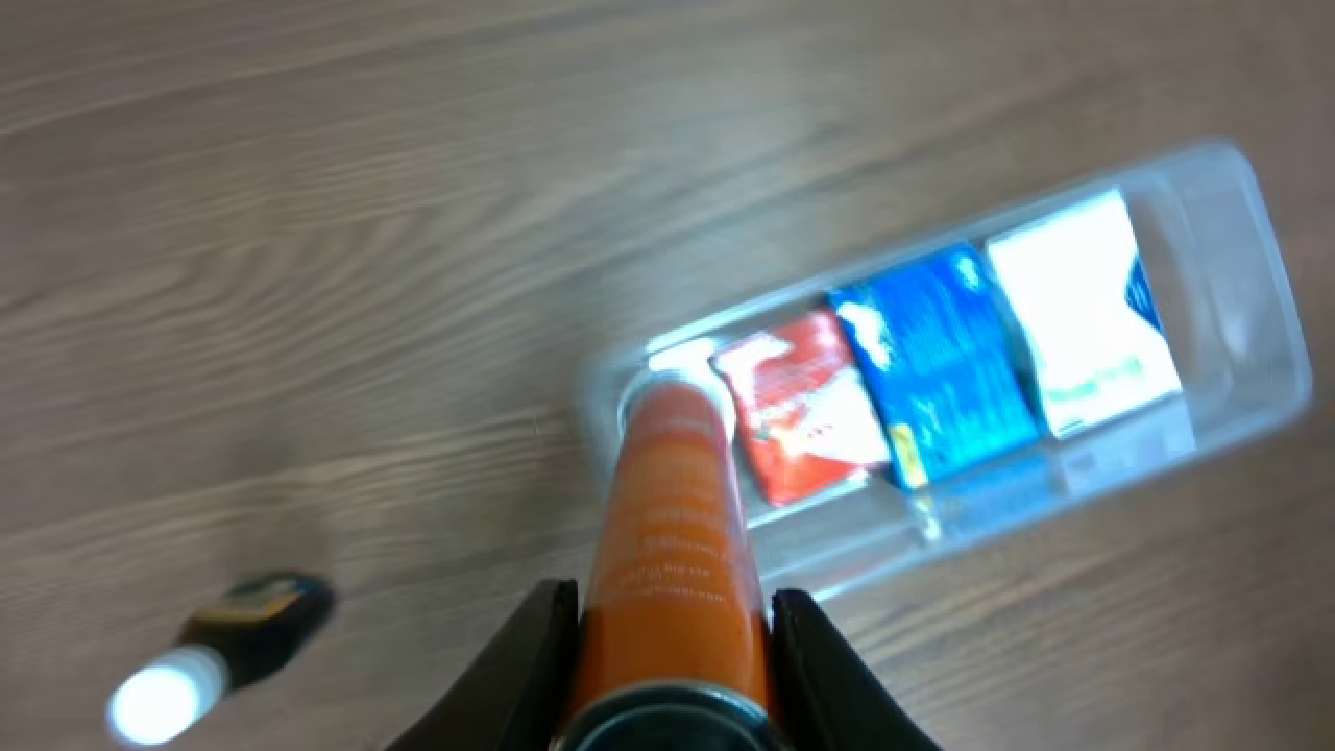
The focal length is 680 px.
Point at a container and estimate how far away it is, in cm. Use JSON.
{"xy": [864, 530], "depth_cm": 39.9}
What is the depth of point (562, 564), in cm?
38.6
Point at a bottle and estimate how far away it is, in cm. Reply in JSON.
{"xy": [243, 635], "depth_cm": 30.2}
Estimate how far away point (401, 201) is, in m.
0.370
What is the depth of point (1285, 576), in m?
0.422
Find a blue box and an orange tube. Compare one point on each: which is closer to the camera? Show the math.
Blue box: at (920, 316), depth ≈ 35.9 cm
Orange tube: at (674, 608), depth ≈ 8.5 cm
Depths: 8.5 < 35.9
Answer: orange tube
